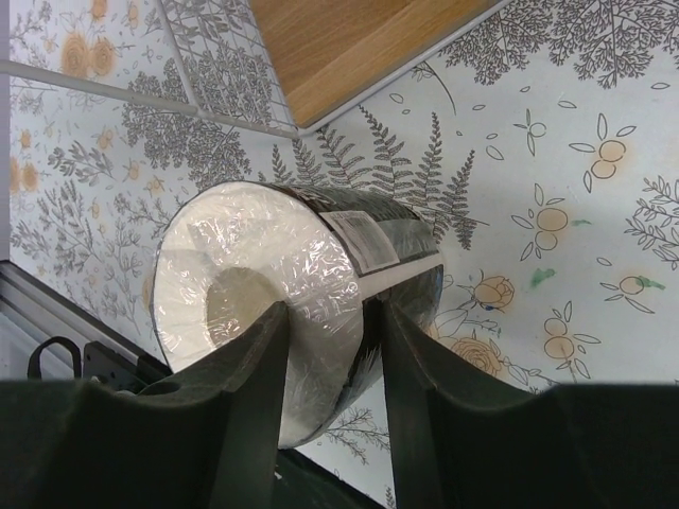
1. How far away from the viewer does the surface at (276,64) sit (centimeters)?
23.9
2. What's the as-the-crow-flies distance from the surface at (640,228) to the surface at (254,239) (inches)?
6.3
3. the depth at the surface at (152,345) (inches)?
14.0
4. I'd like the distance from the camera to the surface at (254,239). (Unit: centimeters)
14.7
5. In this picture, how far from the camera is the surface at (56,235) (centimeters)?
41.4
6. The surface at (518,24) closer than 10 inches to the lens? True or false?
True
